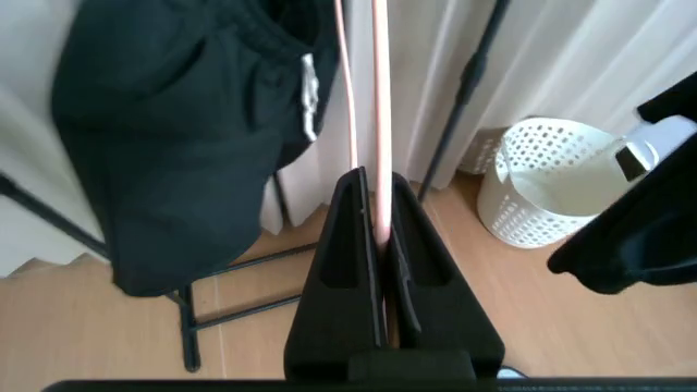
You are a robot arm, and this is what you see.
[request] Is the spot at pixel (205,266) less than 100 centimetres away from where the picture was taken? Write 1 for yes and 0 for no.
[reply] 1
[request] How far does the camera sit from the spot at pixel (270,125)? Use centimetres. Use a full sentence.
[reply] The camera is separated from the spot at pixel (270,125) by 51.4 centimetres.
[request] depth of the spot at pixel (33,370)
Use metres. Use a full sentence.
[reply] From where the picture was taken, the spot at pixel (33,370) is about 1.095 metres away.
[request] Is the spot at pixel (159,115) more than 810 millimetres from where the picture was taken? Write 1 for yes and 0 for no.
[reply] 0
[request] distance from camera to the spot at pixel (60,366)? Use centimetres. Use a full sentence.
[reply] The spot at pixel (60,366) appears at a camera distance of 110.2 centimetres.
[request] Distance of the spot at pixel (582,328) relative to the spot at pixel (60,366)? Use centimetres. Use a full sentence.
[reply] A straight line from the spot at pixel (60,366) to the spot at pixel (582,328) would be 169.5 centimetres long.
